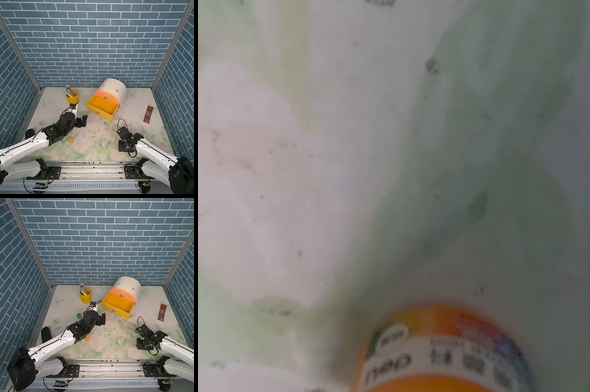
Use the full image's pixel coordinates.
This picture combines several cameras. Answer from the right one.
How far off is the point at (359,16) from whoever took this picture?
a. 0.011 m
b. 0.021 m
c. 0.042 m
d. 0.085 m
d. 0.085 m
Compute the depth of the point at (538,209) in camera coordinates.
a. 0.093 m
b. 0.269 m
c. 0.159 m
a. 0.093 m
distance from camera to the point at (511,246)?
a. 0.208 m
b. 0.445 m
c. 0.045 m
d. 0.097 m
d. 0.097 m
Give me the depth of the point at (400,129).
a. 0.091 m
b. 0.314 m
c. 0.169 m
a. 0.091 m
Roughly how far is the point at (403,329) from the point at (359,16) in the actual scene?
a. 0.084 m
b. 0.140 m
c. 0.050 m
c. 0.050 m
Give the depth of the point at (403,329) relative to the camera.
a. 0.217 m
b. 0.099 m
b. 0.099 m
